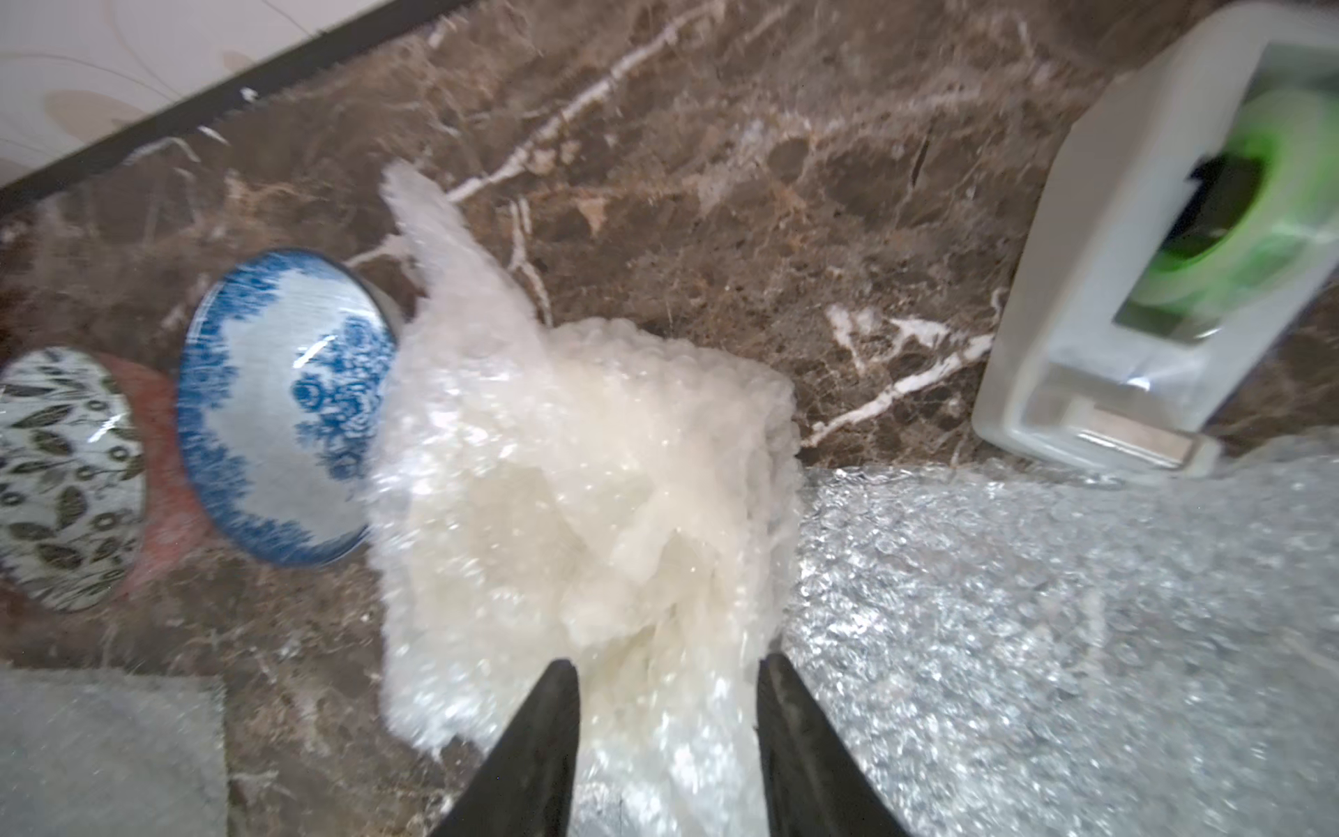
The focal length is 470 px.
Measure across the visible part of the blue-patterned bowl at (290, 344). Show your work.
Actual size ≈ 11.4 cm
Edges: (256, 555), (304, 251)
Size in pixels = √((304 - 256)² + (555 - 251)²) = 308 px
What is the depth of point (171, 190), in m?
0.270
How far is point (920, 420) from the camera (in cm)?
17.8
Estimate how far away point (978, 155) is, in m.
0.173
